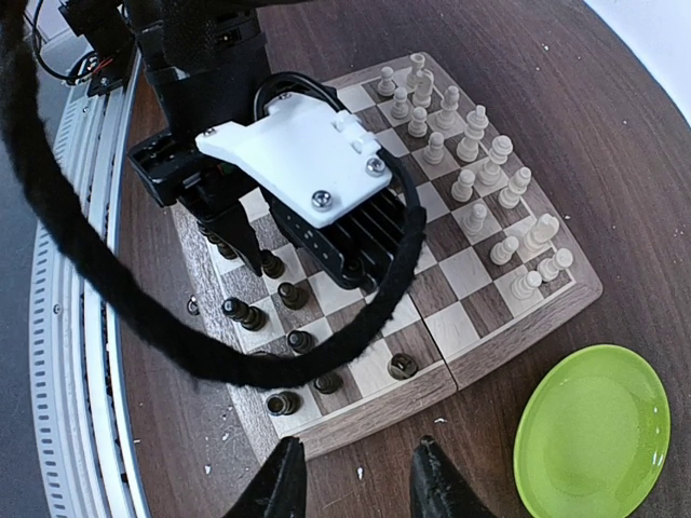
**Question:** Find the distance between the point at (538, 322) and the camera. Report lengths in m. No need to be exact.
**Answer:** I'd estimate 0.24 m.

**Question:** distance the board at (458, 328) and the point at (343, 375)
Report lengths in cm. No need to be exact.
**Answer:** My estimate is 8 cm.

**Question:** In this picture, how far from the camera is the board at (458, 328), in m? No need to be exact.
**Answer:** The camera is 0.24 m from the board at (458, 328).

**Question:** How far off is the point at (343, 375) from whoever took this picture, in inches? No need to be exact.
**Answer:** 9 in.

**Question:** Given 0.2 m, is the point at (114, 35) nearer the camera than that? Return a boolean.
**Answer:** False

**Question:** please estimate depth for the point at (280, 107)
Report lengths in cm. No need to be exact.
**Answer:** Looks like 15 cm.

